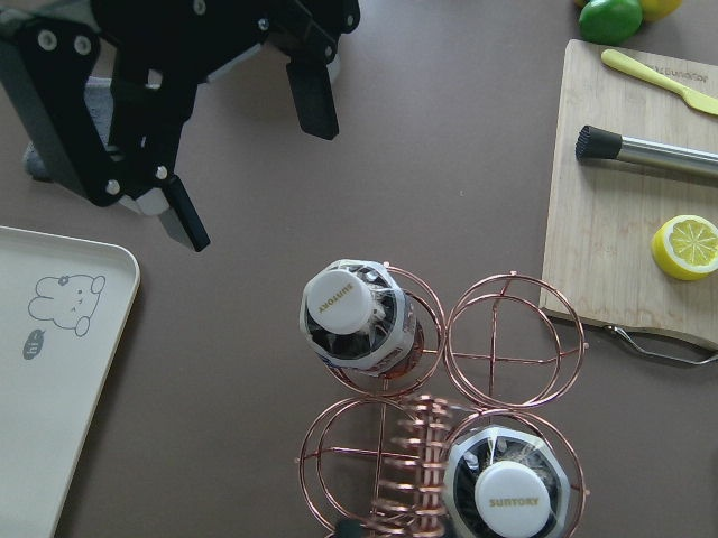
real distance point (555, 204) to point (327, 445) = 32 cm.
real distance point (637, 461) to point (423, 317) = 22 cm.
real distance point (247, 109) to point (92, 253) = 22 cm.
